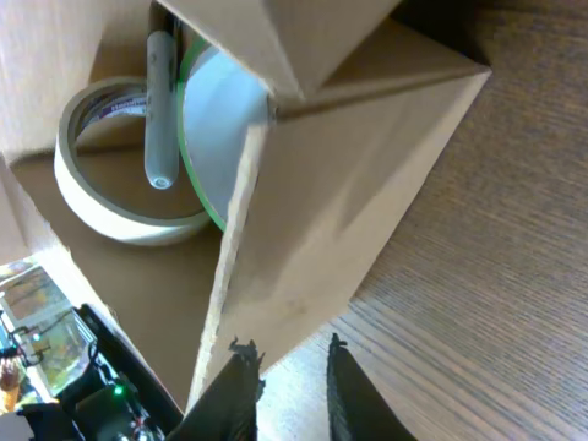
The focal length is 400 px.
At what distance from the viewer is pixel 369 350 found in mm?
218

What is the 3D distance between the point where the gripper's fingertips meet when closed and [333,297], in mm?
84

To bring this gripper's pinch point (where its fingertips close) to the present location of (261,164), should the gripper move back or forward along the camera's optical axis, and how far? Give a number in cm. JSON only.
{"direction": "back", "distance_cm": 2.2}

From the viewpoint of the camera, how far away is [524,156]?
0.430 ft

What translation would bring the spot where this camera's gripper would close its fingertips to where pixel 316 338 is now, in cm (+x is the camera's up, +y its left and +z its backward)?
(-3.9, -1.4, -15.2)

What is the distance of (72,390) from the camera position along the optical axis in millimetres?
558

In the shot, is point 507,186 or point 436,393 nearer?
point 507,186

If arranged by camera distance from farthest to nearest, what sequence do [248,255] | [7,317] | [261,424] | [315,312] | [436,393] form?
[7,317], [261,424], [436,393], [315,312], [248,255]

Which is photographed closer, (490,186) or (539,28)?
(539,28)

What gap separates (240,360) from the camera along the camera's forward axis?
3.26 inches

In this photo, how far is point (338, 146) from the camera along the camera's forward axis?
0.294 ft

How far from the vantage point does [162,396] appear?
0.529 metres

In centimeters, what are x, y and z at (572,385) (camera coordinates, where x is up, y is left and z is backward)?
(-6.1, -10.3, -14.6)

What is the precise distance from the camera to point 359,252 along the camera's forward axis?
0.525 ft

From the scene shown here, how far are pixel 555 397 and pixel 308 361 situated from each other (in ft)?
0.481

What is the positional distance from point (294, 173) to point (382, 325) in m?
0.143

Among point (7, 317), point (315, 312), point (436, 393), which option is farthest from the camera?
point (7, 317)

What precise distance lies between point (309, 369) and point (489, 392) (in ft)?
0.401

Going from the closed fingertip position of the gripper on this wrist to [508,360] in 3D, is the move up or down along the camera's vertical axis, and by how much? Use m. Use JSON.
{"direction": "down", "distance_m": 0.023}

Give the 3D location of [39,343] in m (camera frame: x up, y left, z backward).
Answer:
(-0.633, 1.306, -2.027)

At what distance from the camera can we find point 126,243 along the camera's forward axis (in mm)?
207

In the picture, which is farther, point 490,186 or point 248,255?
point 490,186

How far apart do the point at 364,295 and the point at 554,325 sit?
85 mm

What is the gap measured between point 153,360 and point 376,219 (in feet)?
0.372

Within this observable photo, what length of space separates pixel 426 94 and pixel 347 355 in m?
0.071

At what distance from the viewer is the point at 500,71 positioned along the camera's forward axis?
0.128 meters

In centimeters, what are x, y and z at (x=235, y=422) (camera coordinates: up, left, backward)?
(-3.2, 0.9, -6.4)
